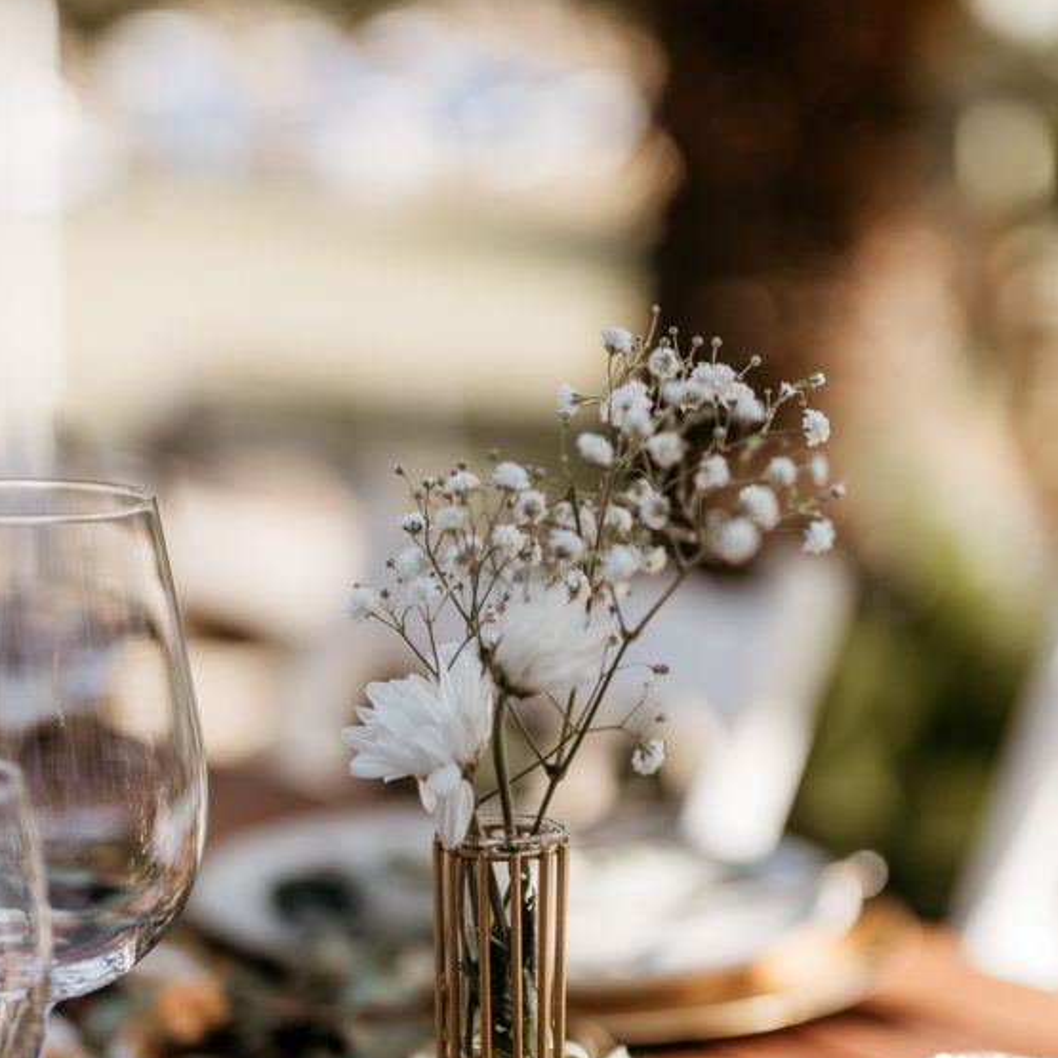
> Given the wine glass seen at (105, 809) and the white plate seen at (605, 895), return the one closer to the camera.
the wine glass
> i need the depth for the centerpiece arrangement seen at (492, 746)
roughly 75.5 cm
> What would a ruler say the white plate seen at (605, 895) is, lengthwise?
roughly 22.8 cm
